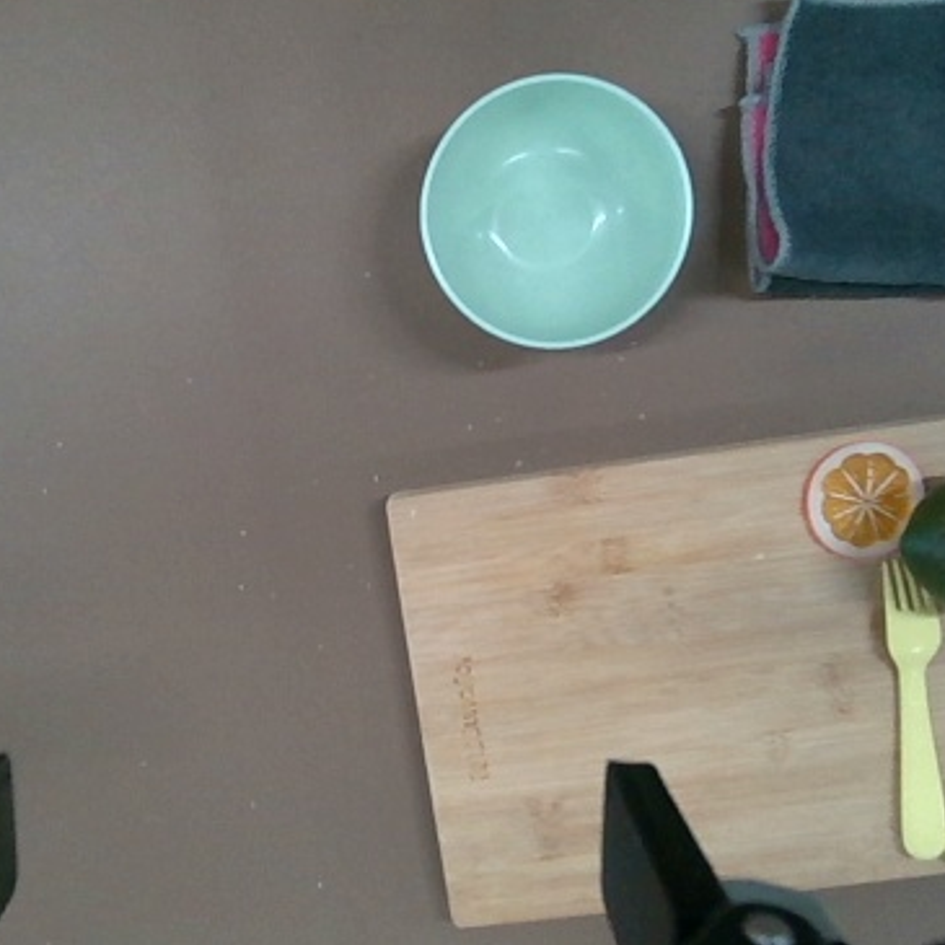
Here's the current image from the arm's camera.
Q: lateral offset of the board at pixel (664, 679) from the end effector's fingertips. Answer in inches. Tell me briefly. About 6.2 in right.
i need the depth for the board at pixel (664, 679)
Answer in inches. Tell me briefly. 20.1 in from the camera.
